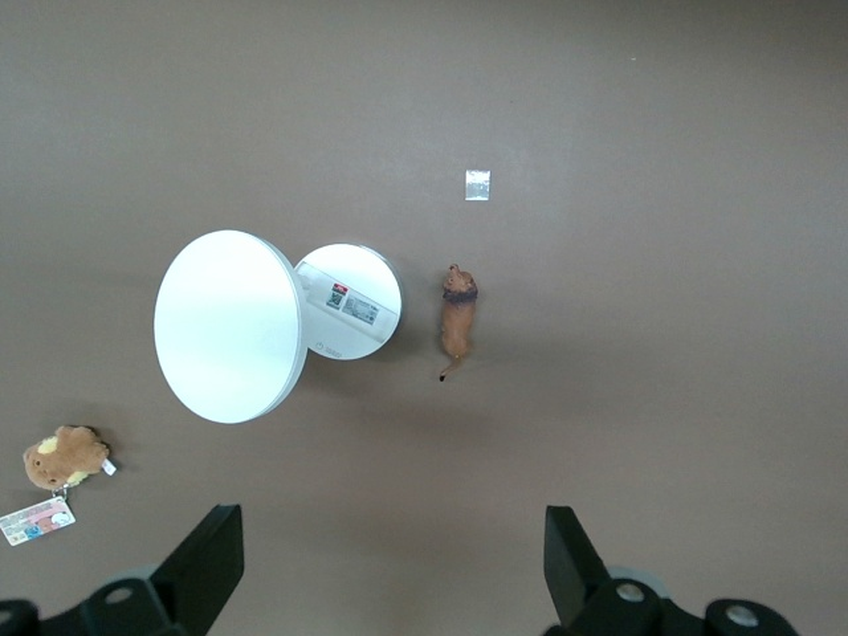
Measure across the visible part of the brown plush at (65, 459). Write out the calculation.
Physical span ~ 5.6 cm
Opposite edges: (51, 438), (80, 480)
Span in the image = sqrt((80 - 51)**2 + (480 - 438)**2) = 51 px
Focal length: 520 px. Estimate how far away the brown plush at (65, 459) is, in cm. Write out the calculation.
Depth = focal length * physical span / span in the image = 520 * 5.6 / 51 = 57.1 cm
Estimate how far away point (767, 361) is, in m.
0.548
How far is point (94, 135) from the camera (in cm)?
52.5
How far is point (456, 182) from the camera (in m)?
0.525
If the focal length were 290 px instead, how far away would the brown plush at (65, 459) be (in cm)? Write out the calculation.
Depth = focal length * physical span / span in the image = 290 * 5.6 / 51 = 31.8 cm
